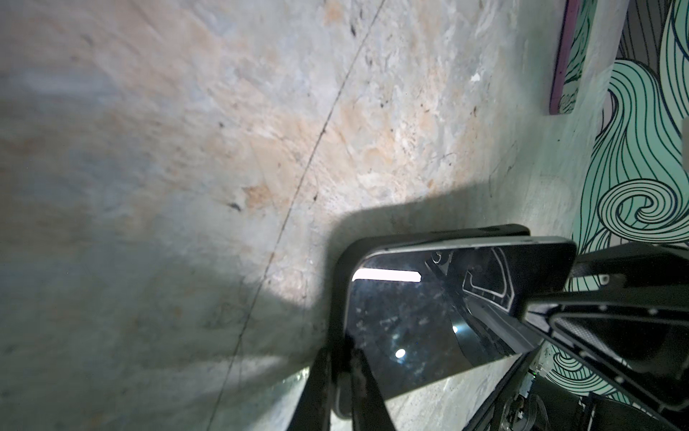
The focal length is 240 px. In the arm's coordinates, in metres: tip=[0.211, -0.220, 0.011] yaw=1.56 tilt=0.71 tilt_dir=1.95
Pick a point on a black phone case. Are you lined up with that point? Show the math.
Black phone case: at (337, 276)
Where the gripper would land if lowered vertically: (337, 362)
Offset right in the image ≈ 0.002 m
Offset up in the image ≈ 0.032 m
Image right, in the arm's axes = (cos(yaw), sin(yaw)) = (cos(1.56), sin(1.56)) = (0.011, 1.000)
Image up, in the arm's axes = (-sin(yaw), cos(yaw)) = (-1.000, 0.011)
Move = offset right · image right + offset up · image up = 0.002 · (0.011, 1.000) + 0.032 · (-1.000, 0.011) = (-0.032, 0.002) m
Goal = tip + move = (0.211, -0.220) + (-0.032, 0.002) = (0.179, -0.218) m
Length of the move = √((-0.032)² + 0.002²) = 0.032 m
Lined up (within 0.02 m)? 0.032 ≥ 0.02, so no
